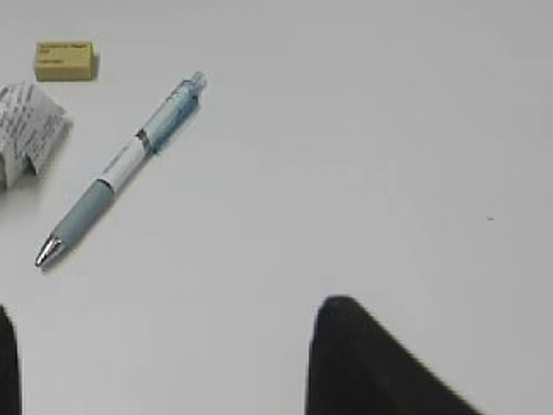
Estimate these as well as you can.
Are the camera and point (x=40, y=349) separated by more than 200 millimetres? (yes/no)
yes
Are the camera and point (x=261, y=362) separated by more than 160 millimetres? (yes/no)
yes
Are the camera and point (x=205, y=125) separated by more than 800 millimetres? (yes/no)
no
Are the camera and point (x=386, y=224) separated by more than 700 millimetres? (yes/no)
no
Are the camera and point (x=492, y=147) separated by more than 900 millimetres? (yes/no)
no
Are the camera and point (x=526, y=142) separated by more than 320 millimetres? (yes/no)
yes
